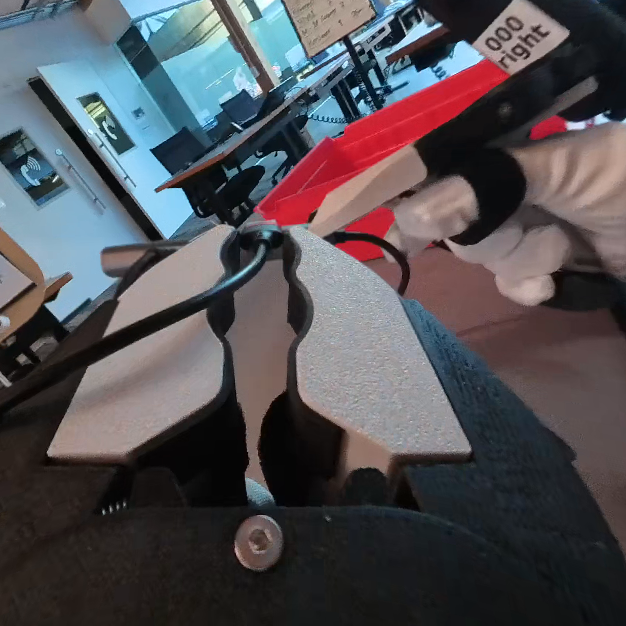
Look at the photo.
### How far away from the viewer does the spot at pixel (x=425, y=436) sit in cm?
7.1 centimetres

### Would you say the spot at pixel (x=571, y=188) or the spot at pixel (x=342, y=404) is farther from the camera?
The spot at pixel (x=571, y=188)

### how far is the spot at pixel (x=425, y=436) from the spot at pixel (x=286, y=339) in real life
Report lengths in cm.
33.6 centimetres

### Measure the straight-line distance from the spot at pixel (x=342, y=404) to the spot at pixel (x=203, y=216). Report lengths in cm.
319.2 centimetres

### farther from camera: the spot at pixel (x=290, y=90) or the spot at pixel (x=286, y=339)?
The spot at pixel (x=290, y=90)

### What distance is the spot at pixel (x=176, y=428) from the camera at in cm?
6.7 centimetres

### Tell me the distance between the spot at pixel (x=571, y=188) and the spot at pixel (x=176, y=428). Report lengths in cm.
18.0 centimetres

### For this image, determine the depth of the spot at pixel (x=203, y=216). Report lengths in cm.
304.1 centimetres

